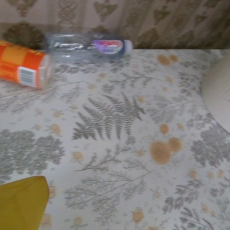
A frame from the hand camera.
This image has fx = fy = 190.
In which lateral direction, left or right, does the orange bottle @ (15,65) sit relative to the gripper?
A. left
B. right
A. left
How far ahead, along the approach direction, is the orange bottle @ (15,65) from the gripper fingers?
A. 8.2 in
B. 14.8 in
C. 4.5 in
A. 8.2 in
